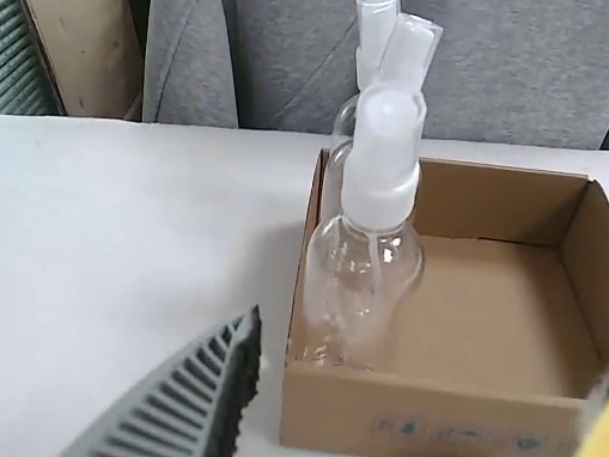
Can you tell how far the point at 217,428 is from the camera in millimeters? Tell me briefly. The camera is 90 millimeters from the point at 217,428.
What distance is there between the point at 585,193 and the point at 217,428 in millimeters? Tell me briefly. Straight line: 274 millimeters.
Quick sanity check: the point at 585,193 more than 500 millimeters out from the camera? no
From where this photo was taken, how far away is the point at 482,381 in millimeters? Tell me briefly. The depth is 255 millimeters.
